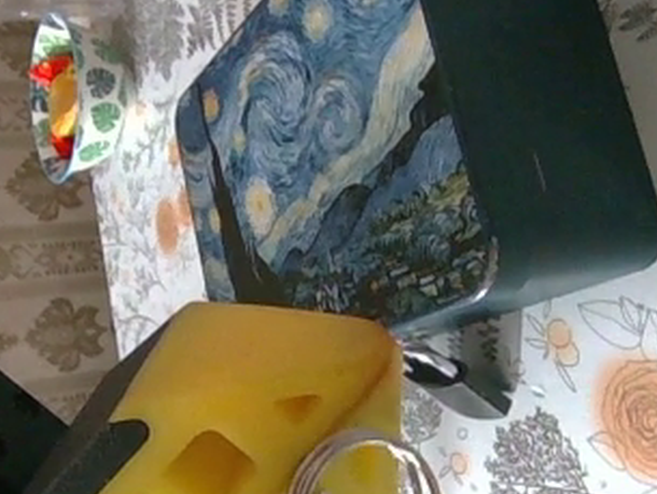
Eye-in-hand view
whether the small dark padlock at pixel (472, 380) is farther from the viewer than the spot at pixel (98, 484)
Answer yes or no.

yes

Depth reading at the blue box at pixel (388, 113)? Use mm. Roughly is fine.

249mm

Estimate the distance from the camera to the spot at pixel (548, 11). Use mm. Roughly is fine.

257mm

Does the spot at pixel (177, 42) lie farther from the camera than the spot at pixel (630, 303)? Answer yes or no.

yes

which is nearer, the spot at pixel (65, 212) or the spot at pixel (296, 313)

the spot at pixel (296, 313)

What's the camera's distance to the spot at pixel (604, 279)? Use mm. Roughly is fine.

262mm

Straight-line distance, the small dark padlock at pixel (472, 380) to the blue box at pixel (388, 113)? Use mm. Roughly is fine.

111mm

